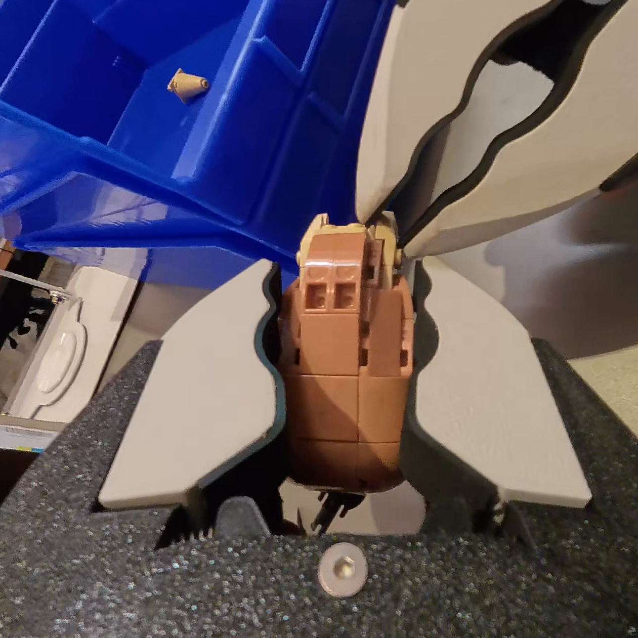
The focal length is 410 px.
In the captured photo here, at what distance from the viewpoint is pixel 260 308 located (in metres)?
0.10

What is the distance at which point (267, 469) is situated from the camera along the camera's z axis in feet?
0.25

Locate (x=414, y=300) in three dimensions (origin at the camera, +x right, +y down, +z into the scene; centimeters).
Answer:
(3.1, -0.7, 12.6)

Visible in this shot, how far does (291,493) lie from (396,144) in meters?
0.18

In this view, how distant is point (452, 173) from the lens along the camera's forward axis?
224 mm

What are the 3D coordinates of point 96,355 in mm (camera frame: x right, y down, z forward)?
(-207, 32, 406)

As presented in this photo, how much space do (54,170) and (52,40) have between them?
295 mm

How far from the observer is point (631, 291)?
15.3 cm

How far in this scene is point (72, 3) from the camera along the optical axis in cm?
33.5

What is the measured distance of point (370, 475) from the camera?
0.341 ft

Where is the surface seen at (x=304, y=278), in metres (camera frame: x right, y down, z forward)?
(-0.003, -0.012, 0.113)

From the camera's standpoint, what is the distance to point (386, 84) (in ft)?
0.32

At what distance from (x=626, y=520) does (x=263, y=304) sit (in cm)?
8.2

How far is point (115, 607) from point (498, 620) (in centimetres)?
4.3

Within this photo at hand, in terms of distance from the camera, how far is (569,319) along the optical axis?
0.537 feet

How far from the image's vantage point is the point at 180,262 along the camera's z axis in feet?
0.76

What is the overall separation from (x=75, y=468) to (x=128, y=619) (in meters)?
0.03
